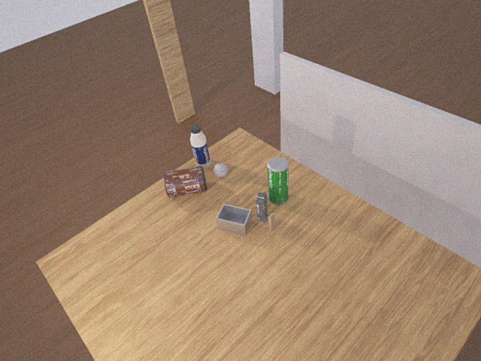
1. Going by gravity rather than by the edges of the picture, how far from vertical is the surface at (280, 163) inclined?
90°.
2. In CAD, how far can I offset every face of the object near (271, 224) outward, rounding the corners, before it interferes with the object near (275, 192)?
0.07 m.
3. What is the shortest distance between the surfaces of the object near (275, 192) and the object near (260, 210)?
0.04 m.
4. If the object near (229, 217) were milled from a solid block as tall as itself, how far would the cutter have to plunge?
0.04 m.
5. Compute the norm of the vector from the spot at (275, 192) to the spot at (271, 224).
0.09 m.
